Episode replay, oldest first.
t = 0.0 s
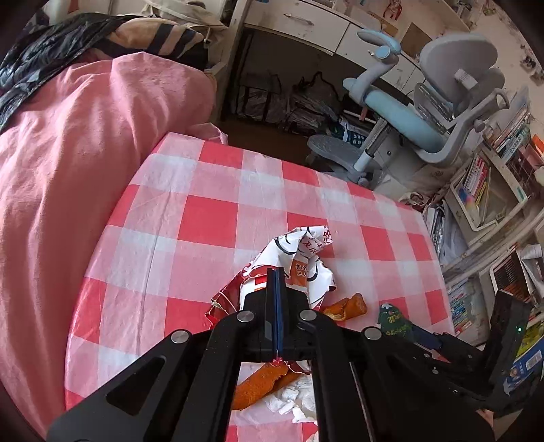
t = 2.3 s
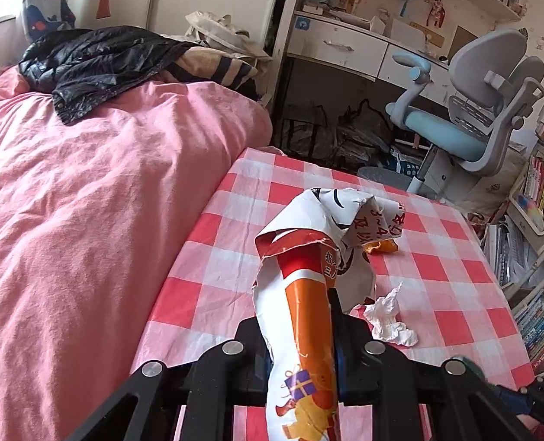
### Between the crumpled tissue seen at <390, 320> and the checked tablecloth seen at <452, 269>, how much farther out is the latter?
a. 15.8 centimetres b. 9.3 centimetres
b

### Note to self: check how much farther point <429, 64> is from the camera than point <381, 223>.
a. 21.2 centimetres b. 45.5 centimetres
b

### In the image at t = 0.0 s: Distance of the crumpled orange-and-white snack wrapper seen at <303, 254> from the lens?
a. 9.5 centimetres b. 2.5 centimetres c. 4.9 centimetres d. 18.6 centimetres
d

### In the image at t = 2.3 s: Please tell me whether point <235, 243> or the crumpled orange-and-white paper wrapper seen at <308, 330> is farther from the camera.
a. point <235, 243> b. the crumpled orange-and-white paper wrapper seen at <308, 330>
a

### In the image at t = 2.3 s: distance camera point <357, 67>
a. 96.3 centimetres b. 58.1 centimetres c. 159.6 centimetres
a

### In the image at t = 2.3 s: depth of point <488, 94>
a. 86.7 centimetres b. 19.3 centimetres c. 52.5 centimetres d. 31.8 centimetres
c

